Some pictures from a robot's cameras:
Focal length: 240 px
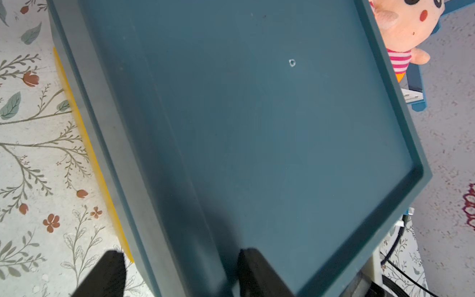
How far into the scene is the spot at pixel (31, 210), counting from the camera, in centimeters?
About 21.8 cm.

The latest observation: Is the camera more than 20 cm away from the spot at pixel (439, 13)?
Yes.

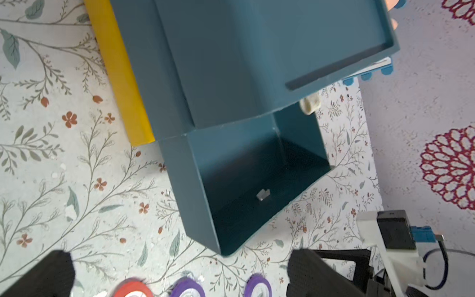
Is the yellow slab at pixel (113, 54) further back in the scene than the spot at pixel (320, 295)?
Yes.

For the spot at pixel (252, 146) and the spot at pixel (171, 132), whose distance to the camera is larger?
The spot at pixel (252, 146).

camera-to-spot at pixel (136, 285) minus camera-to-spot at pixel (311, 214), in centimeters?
About -23.5 cm.

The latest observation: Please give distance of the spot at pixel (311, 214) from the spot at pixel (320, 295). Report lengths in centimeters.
About 44.5 cm.

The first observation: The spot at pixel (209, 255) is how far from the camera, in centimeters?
About 9.1 cm.

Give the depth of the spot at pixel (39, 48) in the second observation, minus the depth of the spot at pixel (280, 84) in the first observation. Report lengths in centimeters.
9.6 cm.

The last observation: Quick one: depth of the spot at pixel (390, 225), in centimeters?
About 31.9 cm.

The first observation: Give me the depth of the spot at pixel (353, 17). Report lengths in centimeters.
About 17.1 cm.

